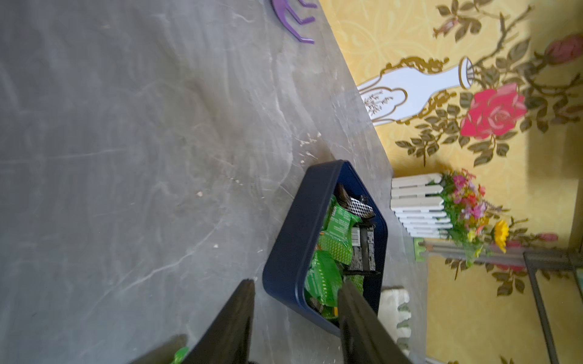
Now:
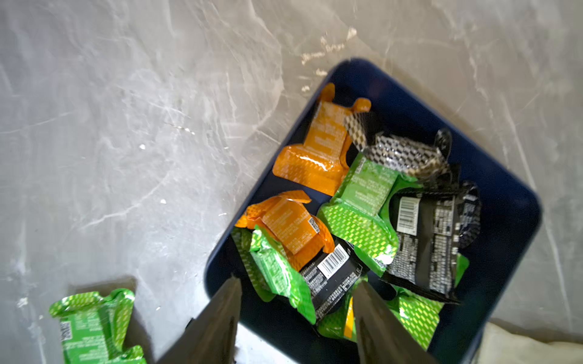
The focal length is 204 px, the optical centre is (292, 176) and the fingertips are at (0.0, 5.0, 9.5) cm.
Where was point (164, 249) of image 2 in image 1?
[214, 294]
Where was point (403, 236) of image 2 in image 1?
[354, 248]
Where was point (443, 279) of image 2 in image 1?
[374, 263]
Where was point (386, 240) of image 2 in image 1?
[348, 251]
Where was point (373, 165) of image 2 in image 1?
[340, 211]
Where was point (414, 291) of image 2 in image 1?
[362, 274]
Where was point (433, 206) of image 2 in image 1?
[366, 230]
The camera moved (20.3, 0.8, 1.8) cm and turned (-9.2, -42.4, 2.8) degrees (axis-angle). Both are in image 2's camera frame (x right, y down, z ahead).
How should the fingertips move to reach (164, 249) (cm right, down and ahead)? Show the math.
Match in image 1: (214, 294)
Lens distortion: small
Corrected for the turn = (214, 294) rotated by (9.2, 42.4, -2.8) degrees = (377, 254)
Disparity in x = 377 - 164 = 213 px
Pixels from centre = 377 - 292 = 85 px
Depth = (focal length * move right - pixels from centre * move ahead) / disparity = (204 * 20.3 - 85 * 1.8) / 213 = (4141.2 - 153) / 213 = 3988.2 / 213 = 18.7 cm
Right of the camera ~ -11.8 cm
Down from the camera ~ 6.3 cm
Offset = (right, down, depth) - fingertips = (-11.8, 6.3, 18.7) - (0.0, 5.0, 9.5) = (-11.8, 1.3, 9.2) cm
If I closed now, would that point be between the fingertips? no
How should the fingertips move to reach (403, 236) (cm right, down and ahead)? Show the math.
Match in image 1: (354, 248)
Lens distortion: small
Corrected for the turn = (354, 248) rotated by (9.2, 42.4, -2.8) degrees = (626, 244)
Disparity in x = 626 - 403 = 223 px
Pixels from centre = 626 - 292 = 334 px
Depth = (focal length * move right - pixels from centre * move ahead) / disparity = (204 * 20.3 - 334 * 1.8) / 223 = (4141.2 - 601.2) / 223 = 3540 / 223 = 15.9 cm
Right of the camera ~ 8.7 cm
Down from the camera ~ 4.4 cm
Offset = (right, down, depth) - fingertips = (8.7, 4.4, 15.9) - (0.0, 5.0, 9.5) = (8.7, -0.6, 6.4) cm
If I closed now, would that point be between the fingertips? no
